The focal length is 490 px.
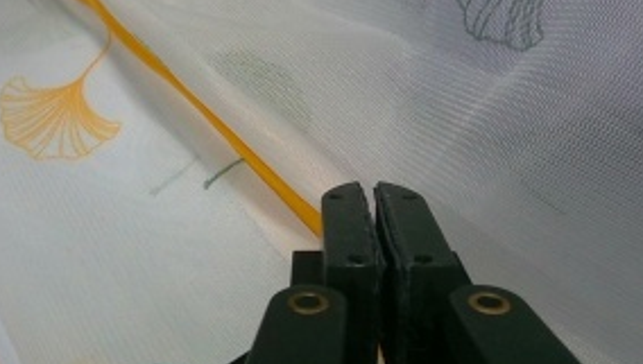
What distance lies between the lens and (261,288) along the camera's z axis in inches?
5.03

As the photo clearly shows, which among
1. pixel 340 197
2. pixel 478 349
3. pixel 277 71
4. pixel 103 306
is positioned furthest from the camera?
pixel 277 71

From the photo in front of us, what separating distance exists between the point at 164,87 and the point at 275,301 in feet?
0.40

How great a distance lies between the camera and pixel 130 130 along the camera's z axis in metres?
0.16

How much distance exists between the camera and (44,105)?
17.2cm

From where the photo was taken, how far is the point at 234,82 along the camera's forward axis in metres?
0.17

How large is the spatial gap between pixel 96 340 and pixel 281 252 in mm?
54

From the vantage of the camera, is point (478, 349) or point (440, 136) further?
point (440, 136)

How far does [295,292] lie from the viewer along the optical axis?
70mm

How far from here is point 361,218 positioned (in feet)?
0.29

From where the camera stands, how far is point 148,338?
12.4cm

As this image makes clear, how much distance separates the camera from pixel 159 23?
18.2cm

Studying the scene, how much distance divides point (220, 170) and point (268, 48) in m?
0.06

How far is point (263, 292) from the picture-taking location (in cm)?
12.6

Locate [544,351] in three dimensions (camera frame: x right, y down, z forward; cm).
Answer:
(2.6, 2.0, 5.7)

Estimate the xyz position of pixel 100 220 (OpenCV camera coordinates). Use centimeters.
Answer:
(-6.5, 1.1, 14.4)

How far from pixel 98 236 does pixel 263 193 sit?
0.05 meters

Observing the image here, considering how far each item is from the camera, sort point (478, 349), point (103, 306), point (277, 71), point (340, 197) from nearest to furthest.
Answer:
point (478, 349)
point (340, 197)
point (103, 306)
point (277, 71)

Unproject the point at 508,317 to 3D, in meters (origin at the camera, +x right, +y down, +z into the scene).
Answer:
(0.025, 0.018, 0.064)

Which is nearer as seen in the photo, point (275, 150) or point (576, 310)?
point (576, 310)
